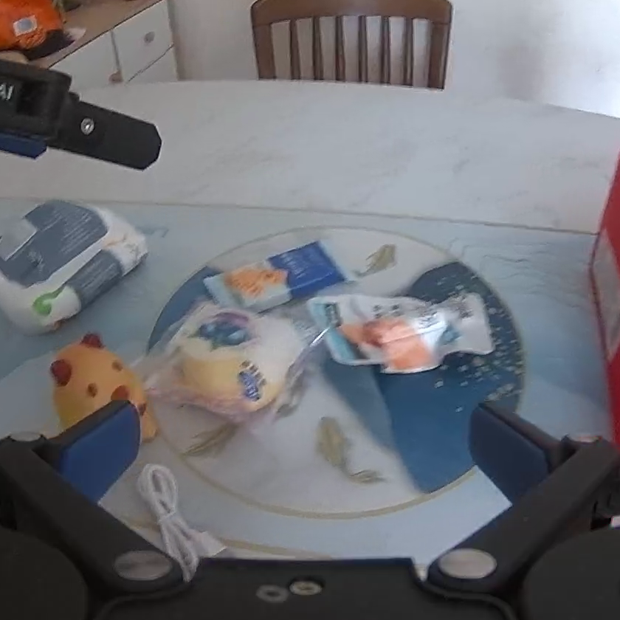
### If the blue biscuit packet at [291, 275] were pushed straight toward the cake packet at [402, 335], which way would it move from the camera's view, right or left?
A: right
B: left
A

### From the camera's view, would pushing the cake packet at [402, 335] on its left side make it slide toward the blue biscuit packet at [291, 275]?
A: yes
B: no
B

